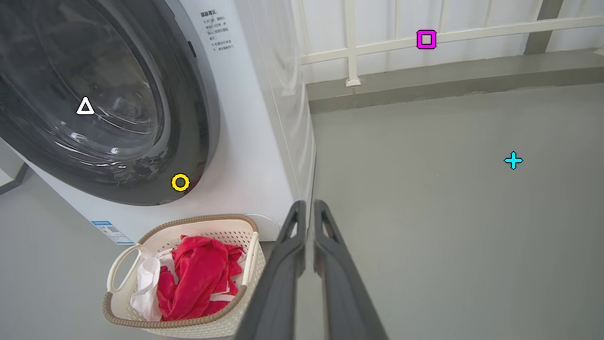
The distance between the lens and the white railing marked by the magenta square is 1.017 meters.
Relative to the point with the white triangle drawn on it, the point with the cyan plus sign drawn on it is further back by 0.202 meters.
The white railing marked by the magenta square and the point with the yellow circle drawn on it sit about 1.156 meters from each other.
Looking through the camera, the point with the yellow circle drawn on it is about 0.413 meters away.
